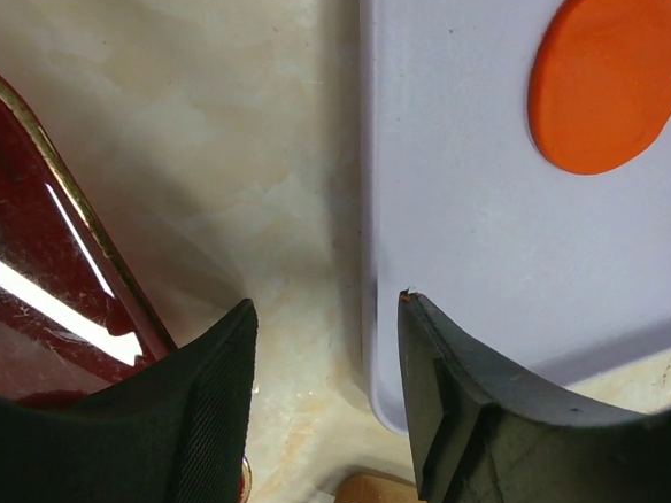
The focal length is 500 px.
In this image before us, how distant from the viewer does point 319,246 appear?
152 mm

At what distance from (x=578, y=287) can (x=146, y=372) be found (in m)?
0.174

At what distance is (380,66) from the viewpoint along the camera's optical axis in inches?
5.18

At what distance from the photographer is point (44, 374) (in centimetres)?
13.3

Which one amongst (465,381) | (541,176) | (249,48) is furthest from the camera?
(541,176)

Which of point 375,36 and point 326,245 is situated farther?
point 326,245

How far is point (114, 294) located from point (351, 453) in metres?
0.118

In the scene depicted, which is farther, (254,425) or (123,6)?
(254,425)

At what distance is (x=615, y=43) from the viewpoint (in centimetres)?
15.1

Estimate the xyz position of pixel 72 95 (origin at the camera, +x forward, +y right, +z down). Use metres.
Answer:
(0.110, -0.059, -0.035)

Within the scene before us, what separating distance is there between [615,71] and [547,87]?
26 millimetres

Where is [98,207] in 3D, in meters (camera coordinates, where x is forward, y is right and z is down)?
(0.123, -0.059, -0.011)

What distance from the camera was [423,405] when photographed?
0.365 feet

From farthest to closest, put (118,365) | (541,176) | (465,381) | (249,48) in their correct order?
(541,176), (118,365), (249,48), (465,381)

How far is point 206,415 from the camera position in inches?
3.27

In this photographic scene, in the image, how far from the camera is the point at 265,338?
6.28 inches

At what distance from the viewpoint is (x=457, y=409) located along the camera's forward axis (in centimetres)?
8.3

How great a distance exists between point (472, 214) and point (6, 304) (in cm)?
13.7

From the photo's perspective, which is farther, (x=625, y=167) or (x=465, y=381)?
(x=625, y=167)

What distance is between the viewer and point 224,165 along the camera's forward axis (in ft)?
0.427

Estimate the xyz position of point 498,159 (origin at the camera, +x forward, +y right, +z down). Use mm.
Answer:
(159, 52, -30)

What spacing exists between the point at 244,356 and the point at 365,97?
75 mm

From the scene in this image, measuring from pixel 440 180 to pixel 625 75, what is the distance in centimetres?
7.0
